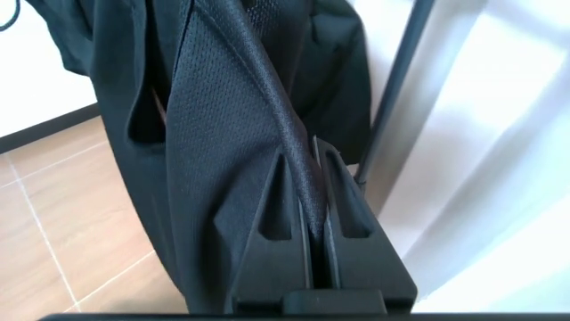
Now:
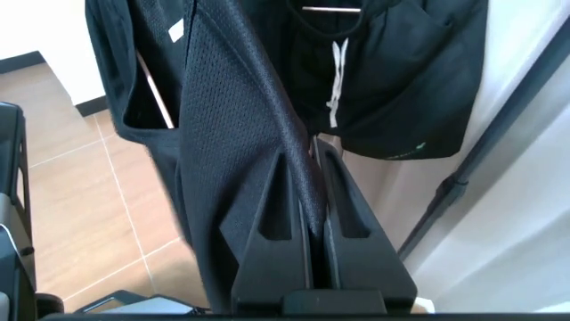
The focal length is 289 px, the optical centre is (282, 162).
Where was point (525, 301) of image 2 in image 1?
[437, 278]
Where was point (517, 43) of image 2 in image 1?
[390, 65]
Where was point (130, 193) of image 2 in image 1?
[56, 236]
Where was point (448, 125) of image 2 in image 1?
[354, 135]
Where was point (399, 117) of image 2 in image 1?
[312, 131]
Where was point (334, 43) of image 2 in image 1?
hidden
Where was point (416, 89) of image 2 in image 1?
[322, 106]
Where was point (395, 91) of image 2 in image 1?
[305, 109]
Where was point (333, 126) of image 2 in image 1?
hidden
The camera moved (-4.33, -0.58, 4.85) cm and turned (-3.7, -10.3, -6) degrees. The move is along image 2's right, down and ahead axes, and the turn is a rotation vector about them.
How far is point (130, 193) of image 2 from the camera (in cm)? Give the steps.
In image 1: (56, 236)
Lens distortion: small
Corrected for the turn = (56, 236) rotated by (3.7, 10.3, 6) degrees = (127, 191)
Disparity in x = 127 - 130 = -3 px, too small to triangulate
Estimated depth ≈ 134.7 cm
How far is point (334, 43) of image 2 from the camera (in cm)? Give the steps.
In image 1: hidden, so can't triangulate
Estimated depth ≈ 47.0 cm
